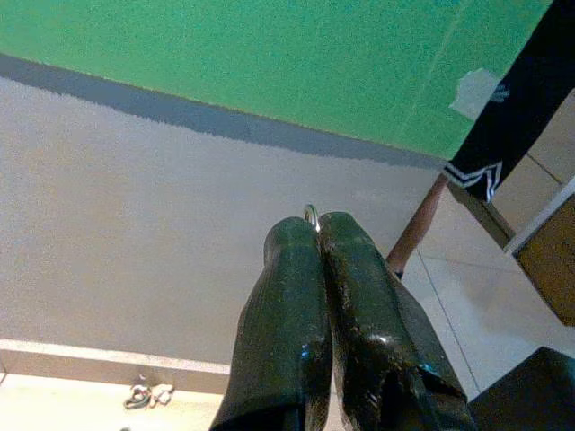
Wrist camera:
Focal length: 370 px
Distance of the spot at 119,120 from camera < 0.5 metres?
yes

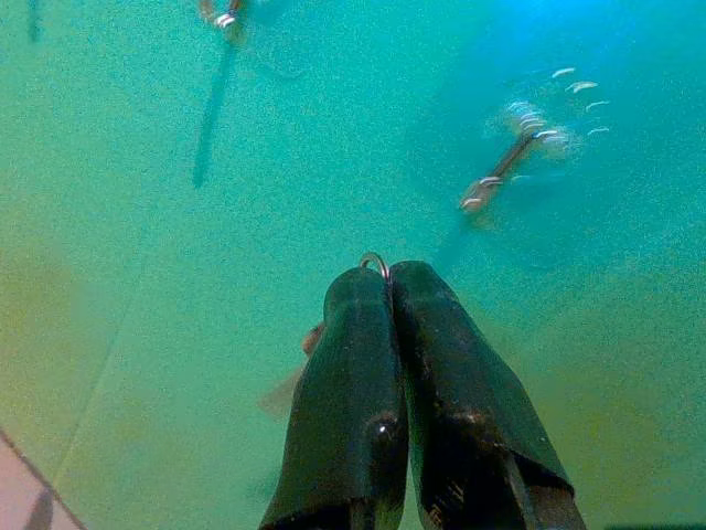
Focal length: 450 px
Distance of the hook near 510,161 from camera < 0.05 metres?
no

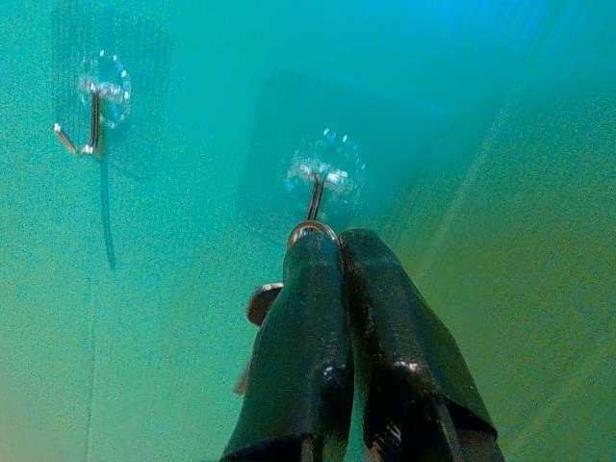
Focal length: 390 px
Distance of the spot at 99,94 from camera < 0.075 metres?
no

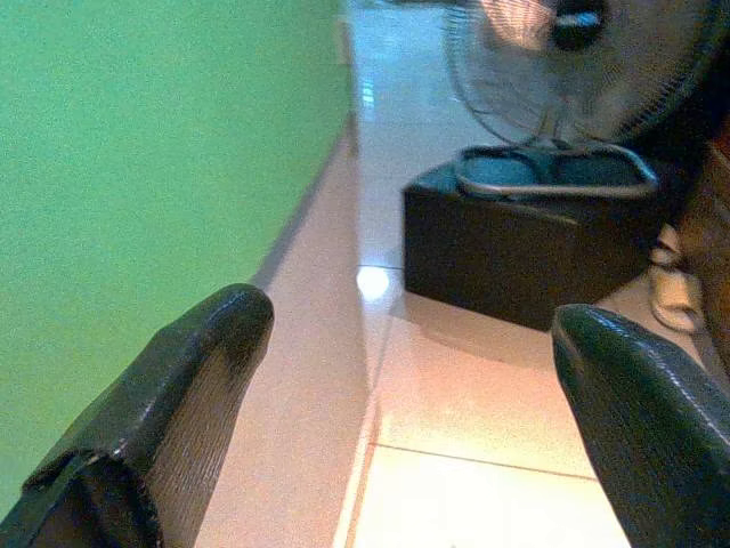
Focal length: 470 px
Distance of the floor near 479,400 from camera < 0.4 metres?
no

